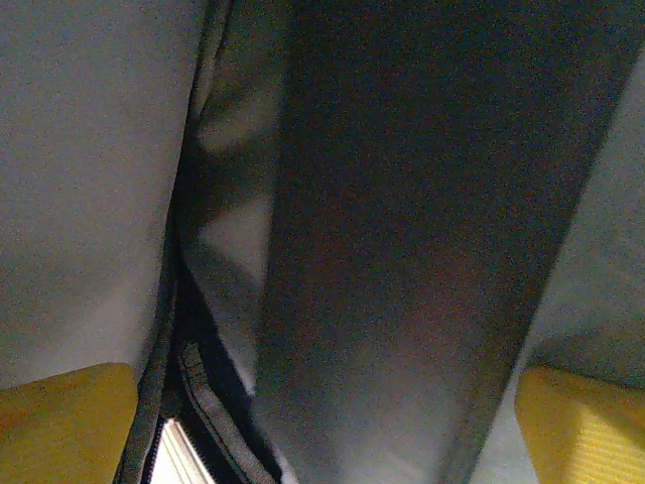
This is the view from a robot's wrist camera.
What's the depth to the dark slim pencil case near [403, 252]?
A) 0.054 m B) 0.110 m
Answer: B
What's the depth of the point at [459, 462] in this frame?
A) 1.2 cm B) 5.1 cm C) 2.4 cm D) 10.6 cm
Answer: D
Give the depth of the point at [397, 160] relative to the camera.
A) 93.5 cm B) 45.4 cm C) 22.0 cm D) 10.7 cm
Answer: D
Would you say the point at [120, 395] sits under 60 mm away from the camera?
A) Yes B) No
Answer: B
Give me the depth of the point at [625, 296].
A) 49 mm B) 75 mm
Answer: B
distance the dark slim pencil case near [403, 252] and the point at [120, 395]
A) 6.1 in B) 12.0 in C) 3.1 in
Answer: C
